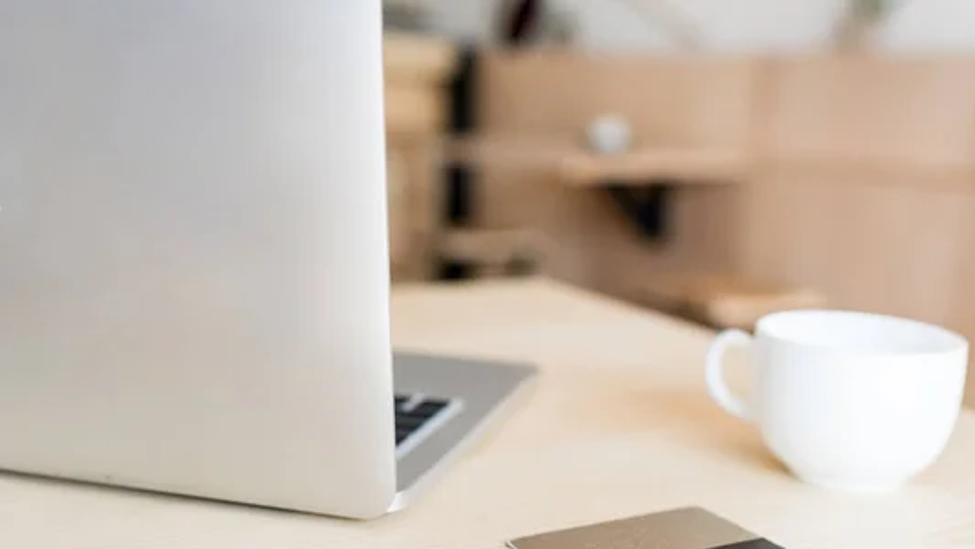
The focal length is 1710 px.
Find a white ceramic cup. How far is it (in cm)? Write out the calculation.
Position in the image: (847, 394)
Edges: (707, 374), (959, 409)
Size in the image = sqrt((959 - 707)^2 + (409 - 374)^2) = 254 px
Physical size: about 10.1 cm
Distance = focal length * physical size / size in the image = 1710 * 10.1 / 254 = 68.0 cm
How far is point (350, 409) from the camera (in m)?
0.636
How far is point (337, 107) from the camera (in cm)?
62.0
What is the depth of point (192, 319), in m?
0.641
